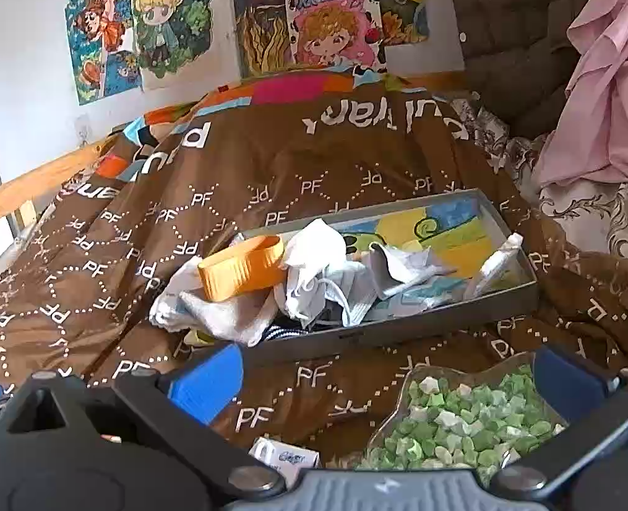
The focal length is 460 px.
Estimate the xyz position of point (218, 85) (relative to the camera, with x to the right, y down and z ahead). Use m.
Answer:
(-0.285, -0.473, 1.226)

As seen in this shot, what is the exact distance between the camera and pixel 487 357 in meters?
0.377

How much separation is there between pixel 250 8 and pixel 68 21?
62.7cm

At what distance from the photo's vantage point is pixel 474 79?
85.5 cm

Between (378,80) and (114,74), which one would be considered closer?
(378,80)

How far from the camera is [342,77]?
2.856 ft

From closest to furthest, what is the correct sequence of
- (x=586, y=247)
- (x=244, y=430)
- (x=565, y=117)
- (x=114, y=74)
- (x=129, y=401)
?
(x=129, y=401)
(x=244, y=430)
(x=586, y=247)
(x=565, y=117)
(x=114, y=74)

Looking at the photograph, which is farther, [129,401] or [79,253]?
[79,253]

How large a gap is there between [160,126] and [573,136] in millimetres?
981

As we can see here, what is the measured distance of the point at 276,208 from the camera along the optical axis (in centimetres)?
70.9

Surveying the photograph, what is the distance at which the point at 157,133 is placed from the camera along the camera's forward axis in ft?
3.642

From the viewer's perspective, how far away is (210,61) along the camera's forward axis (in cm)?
120.0

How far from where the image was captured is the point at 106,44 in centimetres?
120.5

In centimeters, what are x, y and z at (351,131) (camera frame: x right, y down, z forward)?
(6.0, -20.6, 74.6)

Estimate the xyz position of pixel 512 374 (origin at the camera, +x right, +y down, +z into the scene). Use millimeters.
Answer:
(135, 84, 290)

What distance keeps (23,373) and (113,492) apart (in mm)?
464

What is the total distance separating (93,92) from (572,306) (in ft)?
4.653

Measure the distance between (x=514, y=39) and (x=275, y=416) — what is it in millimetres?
776

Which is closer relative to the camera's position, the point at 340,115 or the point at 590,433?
the point at 590,433

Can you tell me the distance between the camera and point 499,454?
9.43 inches

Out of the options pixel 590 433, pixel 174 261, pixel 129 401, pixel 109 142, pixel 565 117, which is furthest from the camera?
pixel 109 142

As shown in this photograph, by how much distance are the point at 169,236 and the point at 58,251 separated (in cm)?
20.6

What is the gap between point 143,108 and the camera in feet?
4.177
